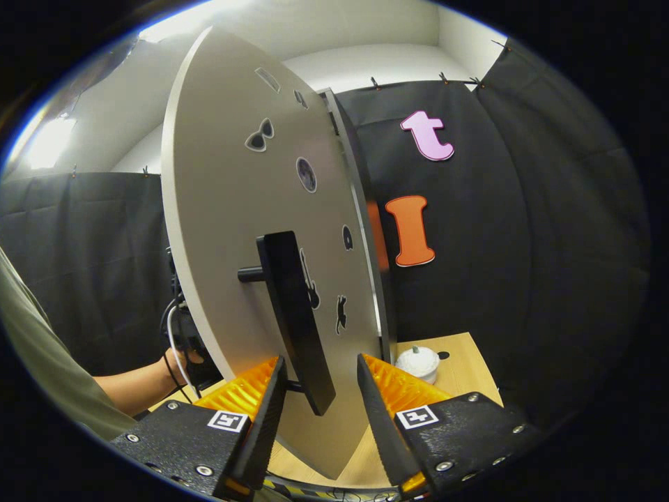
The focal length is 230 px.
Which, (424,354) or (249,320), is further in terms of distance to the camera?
(424,354)

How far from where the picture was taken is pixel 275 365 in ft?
0.192

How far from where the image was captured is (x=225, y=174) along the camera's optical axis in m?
0.059

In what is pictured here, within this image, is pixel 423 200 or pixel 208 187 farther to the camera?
pixel 423 200

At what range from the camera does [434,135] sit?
1.088ft

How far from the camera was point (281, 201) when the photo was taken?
0.283 feet

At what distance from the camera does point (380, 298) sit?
17.1 cm

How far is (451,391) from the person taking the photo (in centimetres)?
18.5

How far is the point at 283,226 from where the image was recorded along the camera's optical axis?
85mm

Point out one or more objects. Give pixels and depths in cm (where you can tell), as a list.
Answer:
- forearm (138, 387)
- door (232, 209): 6.1 cm

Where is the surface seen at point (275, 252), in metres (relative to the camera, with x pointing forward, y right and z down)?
(0.054, -0.014, 0.000)

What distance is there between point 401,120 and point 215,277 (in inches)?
17.31

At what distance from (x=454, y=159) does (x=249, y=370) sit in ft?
1.414

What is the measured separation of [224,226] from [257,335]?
38 millimetres

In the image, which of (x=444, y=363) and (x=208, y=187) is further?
(x=444, y=363)

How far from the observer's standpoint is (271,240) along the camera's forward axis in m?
0.053

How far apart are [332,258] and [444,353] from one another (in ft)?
0.933

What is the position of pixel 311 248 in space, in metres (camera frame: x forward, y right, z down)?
(0.101, -0.011, -0.001)
